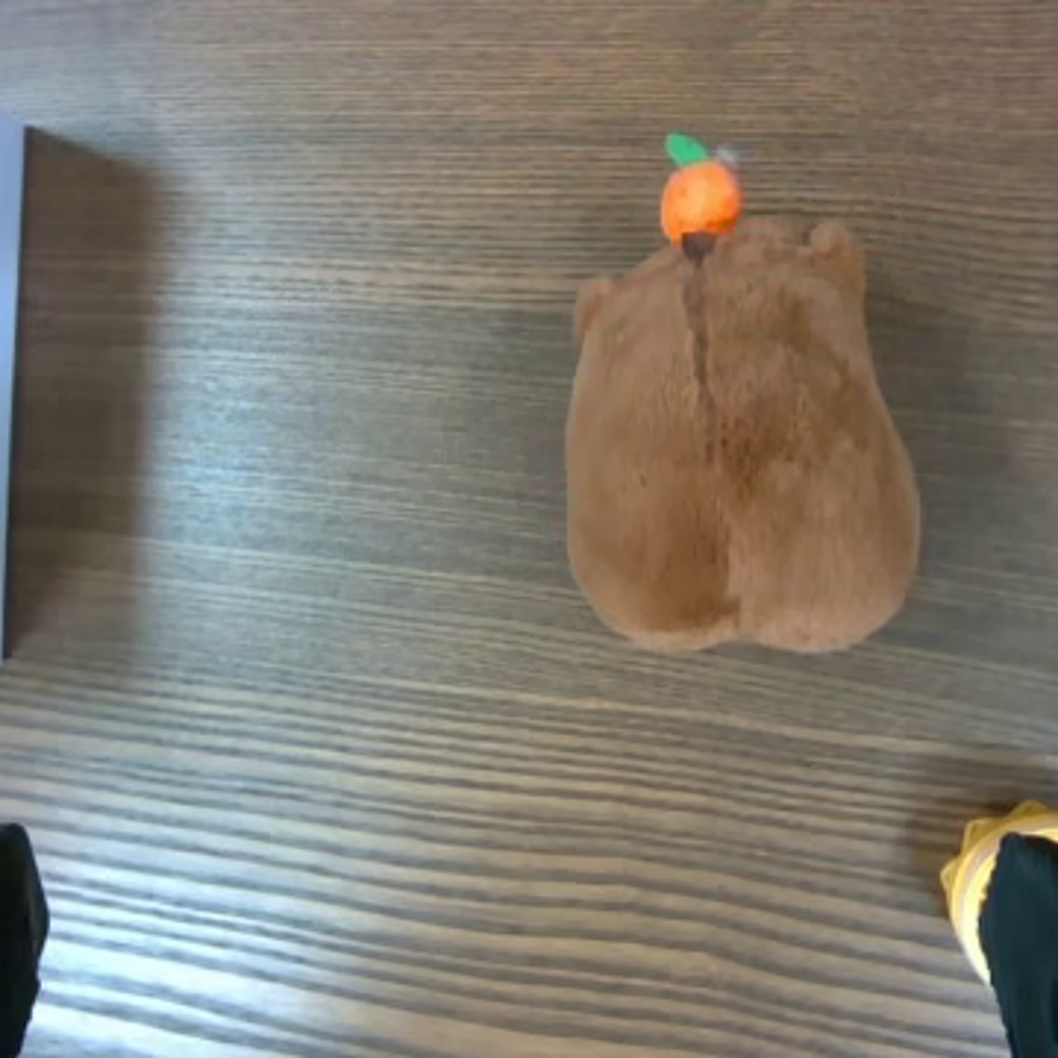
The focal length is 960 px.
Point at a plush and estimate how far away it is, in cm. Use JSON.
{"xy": [742, 474], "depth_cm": 19.9}
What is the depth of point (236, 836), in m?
0.315
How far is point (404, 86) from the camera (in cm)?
30.7
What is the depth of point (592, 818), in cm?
29.2
